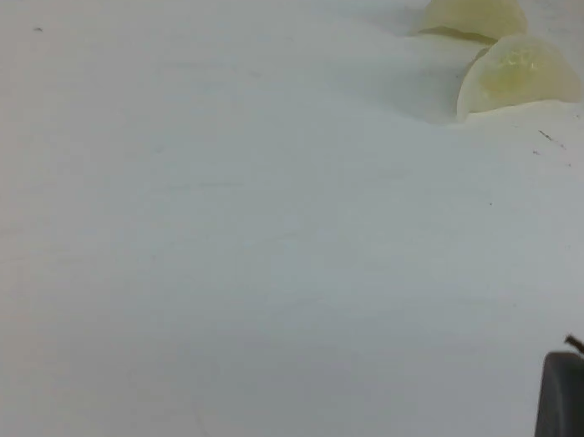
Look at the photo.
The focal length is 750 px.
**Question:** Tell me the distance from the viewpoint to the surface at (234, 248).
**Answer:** 0.276m

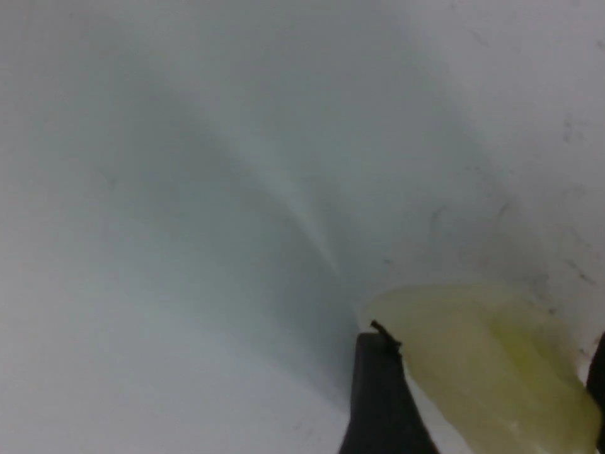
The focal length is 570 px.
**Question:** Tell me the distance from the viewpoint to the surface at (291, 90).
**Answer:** 0.116m

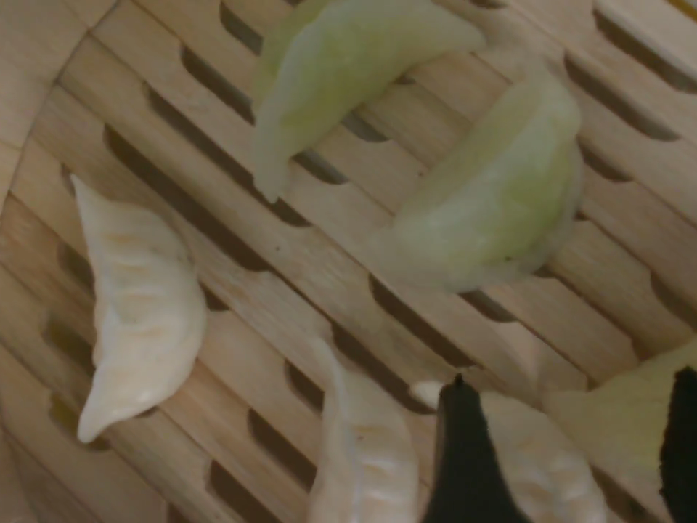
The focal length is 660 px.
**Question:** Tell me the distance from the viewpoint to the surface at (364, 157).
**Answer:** 0.154m

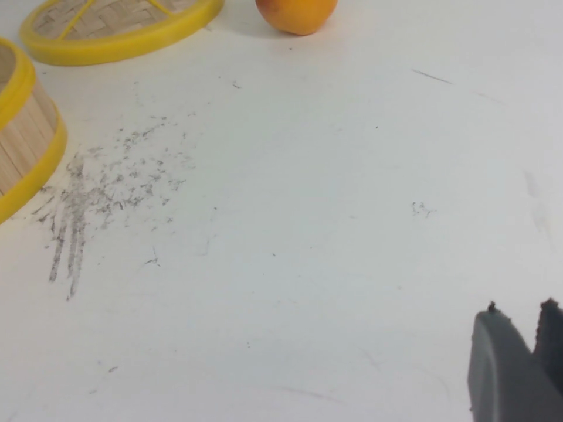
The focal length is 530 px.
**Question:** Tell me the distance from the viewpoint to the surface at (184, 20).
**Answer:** 0.551m

